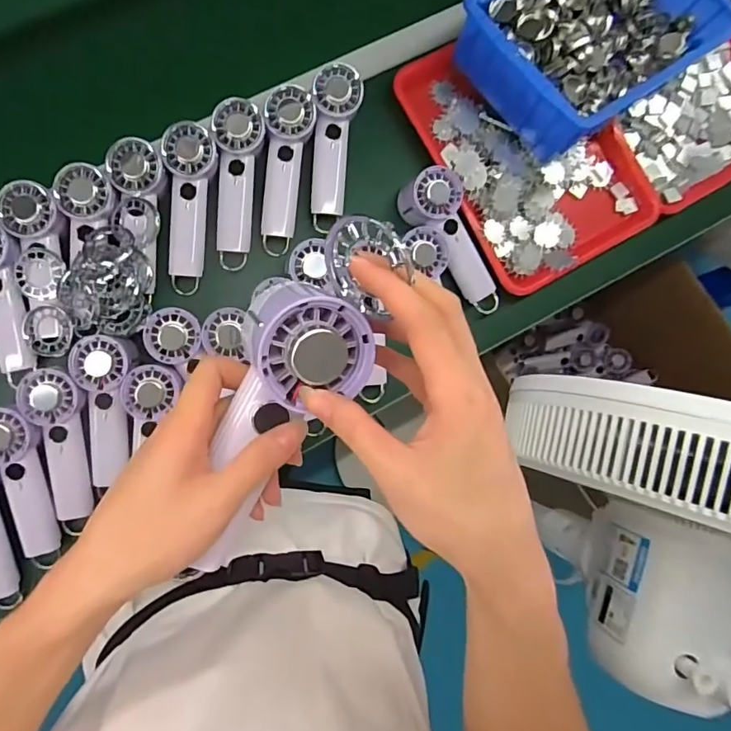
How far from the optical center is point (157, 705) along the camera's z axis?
0.26 meters

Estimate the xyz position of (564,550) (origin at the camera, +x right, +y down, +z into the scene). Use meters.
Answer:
(0.207, 0.195, 0.582)

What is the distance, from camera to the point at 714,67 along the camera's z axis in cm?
78.4

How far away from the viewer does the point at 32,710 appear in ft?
0.85

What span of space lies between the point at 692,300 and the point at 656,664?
1.00 m

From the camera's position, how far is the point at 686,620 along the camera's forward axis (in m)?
0.45

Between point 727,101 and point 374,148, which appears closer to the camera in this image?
point 374,148

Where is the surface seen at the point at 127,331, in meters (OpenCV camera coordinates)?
(-0.274, -0.040, 0.563)

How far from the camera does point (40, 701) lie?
26.1 centimetres

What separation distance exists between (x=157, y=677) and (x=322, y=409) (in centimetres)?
18.1

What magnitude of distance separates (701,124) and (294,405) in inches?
31.56

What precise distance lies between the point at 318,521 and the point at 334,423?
0.23m

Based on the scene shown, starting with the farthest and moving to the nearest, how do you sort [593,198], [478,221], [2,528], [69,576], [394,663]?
[593,198]
[478,221]
[2,528]
[394,663]
[69,576]

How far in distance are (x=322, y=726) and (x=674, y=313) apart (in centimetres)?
126.2

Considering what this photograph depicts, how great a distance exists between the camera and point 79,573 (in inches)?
9.27

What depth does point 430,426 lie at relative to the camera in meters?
0.25

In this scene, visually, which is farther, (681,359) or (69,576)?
(681,359)

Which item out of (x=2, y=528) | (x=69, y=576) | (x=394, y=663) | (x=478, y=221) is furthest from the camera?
(x=478, y=221)

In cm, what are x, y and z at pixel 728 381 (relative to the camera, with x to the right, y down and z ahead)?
(79.0, 3.1, 123.7)

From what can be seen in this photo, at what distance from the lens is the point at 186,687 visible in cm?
26.8

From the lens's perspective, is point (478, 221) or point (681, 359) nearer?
point (478, 221)

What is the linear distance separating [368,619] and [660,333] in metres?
1.20

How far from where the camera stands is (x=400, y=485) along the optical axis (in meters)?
0.25
